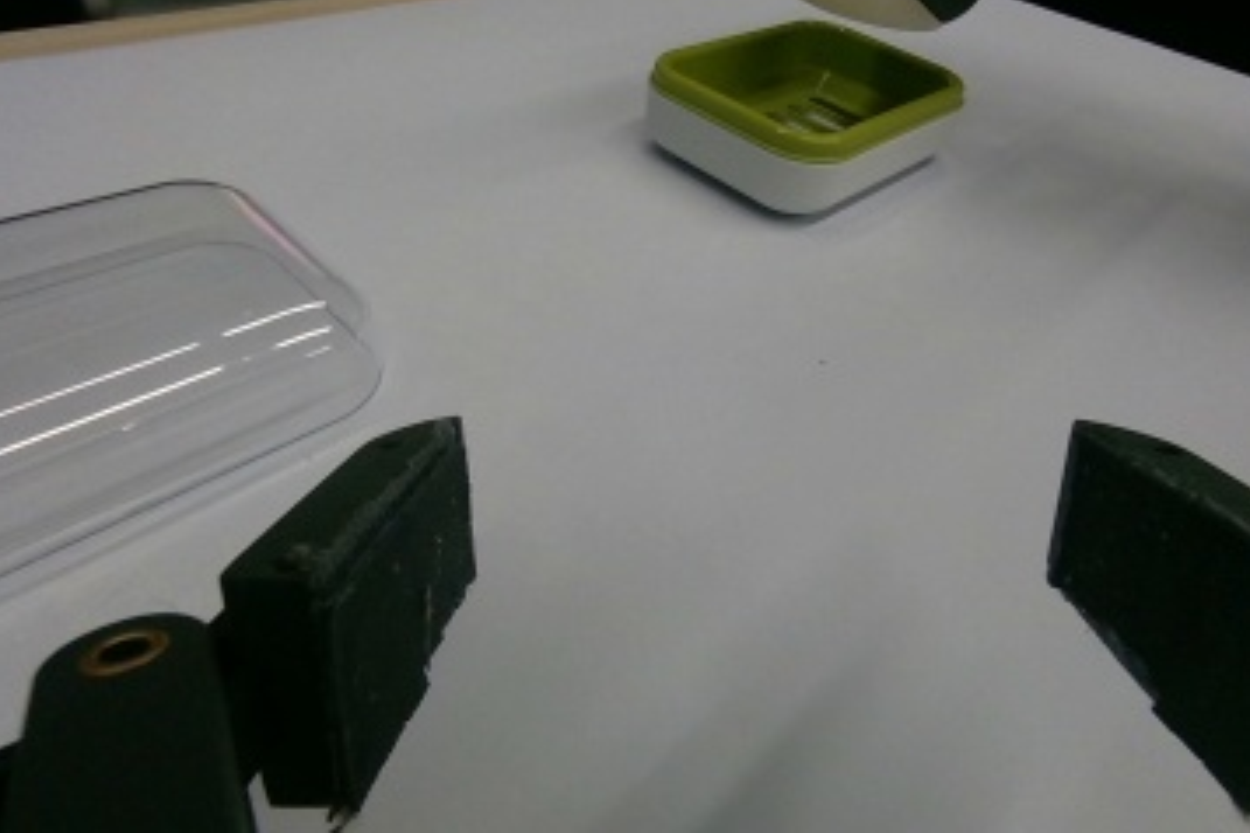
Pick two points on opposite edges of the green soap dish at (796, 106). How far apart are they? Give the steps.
Real span ≈ 11.6 cm
Edge pixels: (659, 56), (915, 161)
Span in pixels = √((915 − 659)² + (161 − 56)²) = 277 px
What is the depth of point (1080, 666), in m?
0.181
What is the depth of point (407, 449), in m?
0.086
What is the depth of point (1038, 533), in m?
0.208
